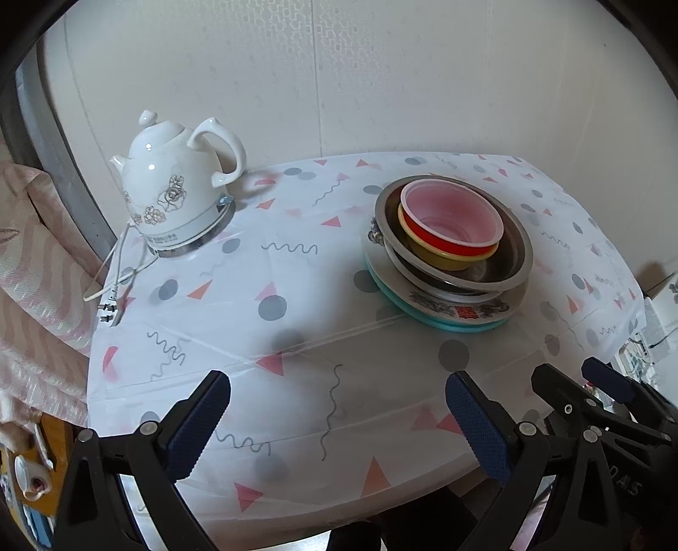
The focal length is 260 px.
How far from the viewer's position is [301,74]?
30.2 cm

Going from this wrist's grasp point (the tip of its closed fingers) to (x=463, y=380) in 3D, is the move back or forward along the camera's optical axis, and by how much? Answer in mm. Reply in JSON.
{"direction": "back", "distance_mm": 37}

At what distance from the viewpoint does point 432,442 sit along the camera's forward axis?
176 mm

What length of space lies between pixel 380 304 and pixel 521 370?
0.165 metres

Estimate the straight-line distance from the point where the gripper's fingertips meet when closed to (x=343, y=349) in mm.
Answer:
98

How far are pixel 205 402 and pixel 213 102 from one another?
0.424 meters

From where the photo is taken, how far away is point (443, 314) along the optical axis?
0.206 metres

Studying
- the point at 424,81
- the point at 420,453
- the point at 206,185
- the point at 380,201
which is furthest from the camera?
the point at 424,81

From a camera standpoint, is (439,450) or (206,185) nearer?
(439,450)

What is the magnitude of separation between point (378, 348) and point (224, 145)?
1.302 ft

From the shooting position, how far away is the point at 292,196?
0.363 meters

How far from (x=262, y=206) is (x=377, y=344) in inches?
10.01

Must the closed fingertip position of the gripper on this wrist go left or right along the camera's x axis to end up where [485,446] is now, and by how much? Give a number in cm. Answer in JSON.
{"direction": "right", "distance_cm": 5.1}

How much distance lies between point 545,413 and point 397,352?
17.4 cm

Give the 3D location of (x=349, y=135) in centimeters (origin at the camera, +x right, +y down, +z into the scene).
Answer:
(2.5, -29.7, 42.2)

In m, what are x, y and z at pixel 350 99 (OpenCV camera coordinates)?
(0.025, -0.341, 0.363)

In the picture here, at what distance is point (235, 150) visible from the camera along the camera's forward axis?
0.818 ft

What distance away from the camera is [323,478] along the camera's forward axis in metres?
0.163

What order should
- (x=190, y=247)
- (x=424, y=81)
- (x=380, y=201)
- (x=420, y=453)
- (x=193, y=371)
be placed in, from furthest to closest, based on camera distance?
(x=424, y=81) → (x=190, y=247) → (x=380, y=201) → (x=193, y=371) → (x=420, y=453)

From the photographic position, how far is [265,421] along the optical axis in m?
0.190

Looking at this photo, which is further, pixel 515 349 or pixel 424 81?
pixel 424 81

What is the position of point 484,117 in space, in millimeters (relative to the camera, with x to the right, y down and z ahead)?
(351, -419, 434)

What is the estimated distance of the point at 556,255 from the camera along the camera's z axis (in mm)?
298

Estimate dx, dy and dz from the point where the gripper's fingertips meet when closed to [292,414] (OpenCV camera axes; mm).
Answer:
(-35, 63, 64)

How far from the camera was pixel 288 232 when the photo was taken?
0.316m

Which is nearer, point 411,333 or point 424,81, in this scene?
point 411,333

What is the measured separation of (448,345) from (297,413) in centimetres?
14.7
